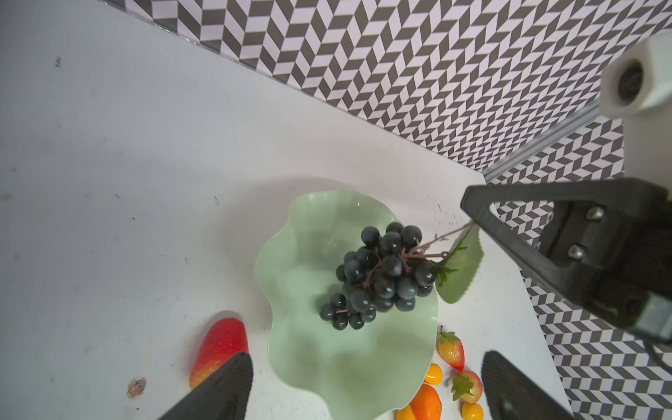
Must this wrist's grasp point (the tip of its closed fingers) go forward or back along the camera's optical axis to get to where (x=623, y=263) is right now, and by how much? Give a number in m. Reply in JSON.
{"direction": "forward", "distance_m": 0.025}

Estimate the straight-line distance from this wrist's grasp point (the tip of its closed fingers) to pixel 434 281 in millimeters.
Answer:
111

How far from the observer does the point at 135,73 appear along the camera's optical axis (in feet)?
0.84

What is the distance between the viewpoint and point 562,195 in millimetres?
137

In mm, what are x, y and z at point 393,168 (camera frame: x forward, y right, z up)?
(468, 83, 98)

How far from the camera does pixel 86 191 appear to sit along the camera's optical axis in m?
0.20

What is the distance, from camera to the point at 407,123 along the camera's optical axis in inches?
21.06

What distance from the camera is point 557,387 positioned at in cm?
52.3

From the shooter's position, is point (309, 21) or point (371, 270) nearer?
point (371, 270)

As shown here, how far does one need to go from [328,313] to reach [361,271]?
70 millimetres

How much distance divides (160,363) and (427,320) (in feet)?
0.87

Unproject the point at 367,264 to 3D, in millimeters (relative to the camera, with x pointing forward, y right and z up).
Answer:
(218, 15, -38)

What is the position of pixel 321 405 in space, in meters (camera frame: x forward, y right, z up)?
(0.240, -0.031, -0.176)

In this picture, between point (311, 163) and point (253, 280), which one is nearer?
point (253, 280)

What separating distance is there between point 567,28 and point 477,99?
0.523 feet

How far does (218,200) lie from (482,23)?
0.47 meters

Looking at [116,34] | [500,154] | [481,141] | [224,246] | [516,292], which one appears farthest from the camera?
[500,154]

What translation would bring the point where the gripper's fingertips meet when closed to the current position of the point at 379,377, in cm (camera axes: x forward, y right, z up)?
(15.3, 2.9, -10.3)

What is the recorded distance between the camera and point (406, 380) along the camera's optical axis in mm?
246

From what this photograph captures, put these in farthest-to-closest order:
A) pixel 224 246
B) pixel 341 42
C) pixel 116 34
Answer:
pixel 341 42
pixel 116 34
pixel 224 246

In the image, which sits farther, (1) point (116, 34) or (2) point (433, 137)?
(2) point (433, 137)

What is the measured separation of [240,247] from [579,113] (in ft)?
2.74

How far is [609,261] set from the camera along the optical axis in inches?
4.90

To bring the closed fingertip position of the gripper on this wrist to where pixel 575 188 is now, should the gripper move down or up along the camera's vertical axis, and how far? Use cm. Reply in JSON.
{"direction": "up", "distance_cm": 6.9}

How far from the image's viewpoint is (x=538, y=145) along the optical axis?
0.67m

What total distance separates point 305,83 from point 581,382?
89.7 centimetres

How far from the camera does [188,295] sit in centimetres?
20.9
